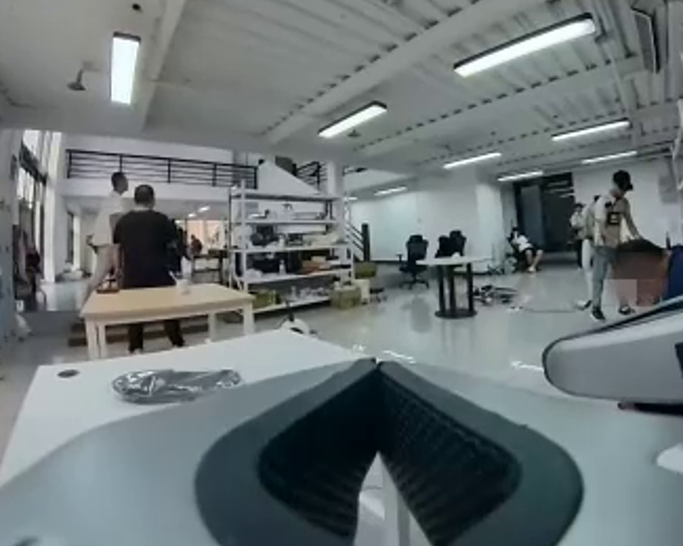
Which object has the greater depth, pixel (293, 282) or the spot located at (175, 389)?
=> pixel (293, 282)
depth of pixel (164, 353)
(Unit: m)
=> 0.9 m
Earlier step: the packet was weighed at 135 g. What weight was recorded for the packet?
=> 135 g
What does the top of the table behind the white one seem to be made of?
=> Light wood or wood-look board
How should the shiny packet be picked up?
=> Gently, pinching a loose edge
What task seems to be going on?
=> No clear task is underway; the gripper is near a white table with a clear plastic packet on it.
